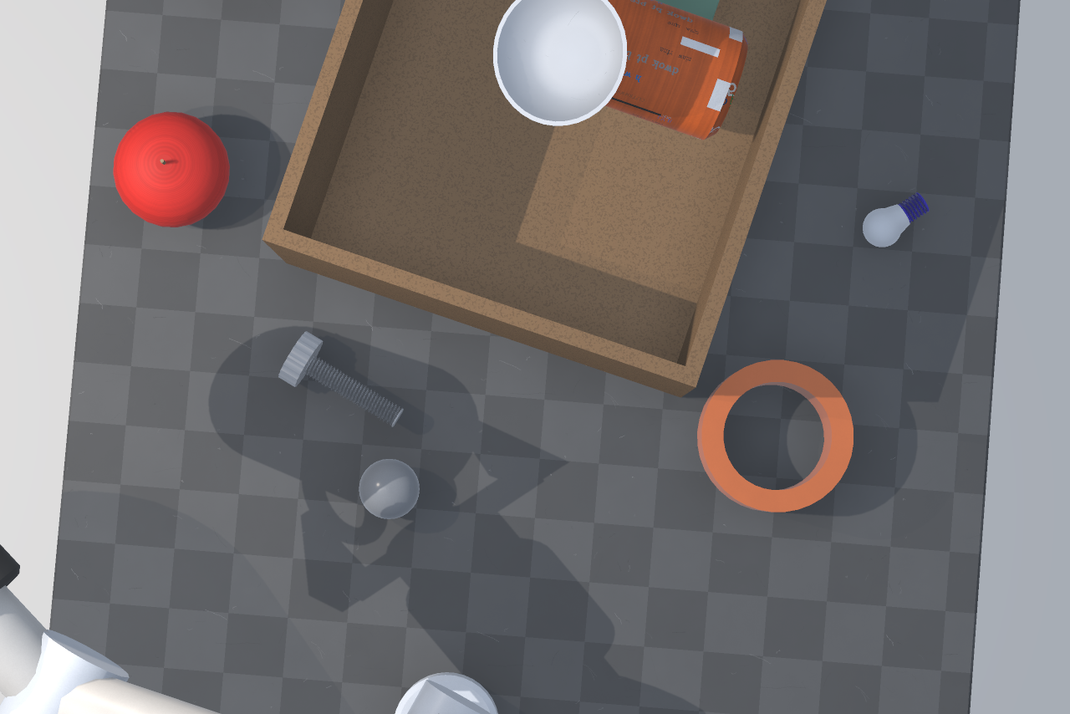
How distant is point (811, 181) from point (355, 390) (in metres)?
0.36

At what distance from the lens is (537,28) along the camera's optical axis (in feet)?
5.72

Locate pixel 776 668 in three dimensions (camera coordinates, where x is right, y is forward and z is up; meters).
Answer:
(0.172, 1.844, -0.223)

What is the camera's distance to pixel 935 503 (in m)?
1.85

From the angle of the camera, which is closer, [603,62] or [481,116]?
[603,62]

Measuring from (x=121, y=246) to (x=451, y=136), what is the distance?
25.1 cm

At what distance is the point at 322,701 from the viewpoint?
184.2 centimetres

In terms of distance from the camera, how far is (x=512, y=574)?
1847 mm

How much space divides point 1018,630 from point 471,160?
993 mm

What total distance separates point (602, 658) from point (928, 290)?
0.35 metres

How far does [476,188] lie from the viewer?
1.86 m

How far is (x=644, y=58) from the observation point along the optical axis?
5.736ft

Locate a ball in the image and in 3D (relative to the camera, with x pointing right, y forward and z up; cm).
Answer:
(389, 488), at (-10.2, 180.8, -9.2)

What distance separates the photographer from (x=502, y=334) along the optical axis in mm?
1821

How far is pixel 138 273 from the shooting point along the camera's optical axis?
6.099ft

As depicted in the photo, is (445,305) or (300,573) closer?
(445,305)

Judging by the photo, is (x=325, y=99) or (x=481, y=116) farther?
(x=481, y=116)

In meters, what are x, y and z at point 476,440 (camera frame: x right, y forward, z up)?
(-0.042, 1.853, -0.060)
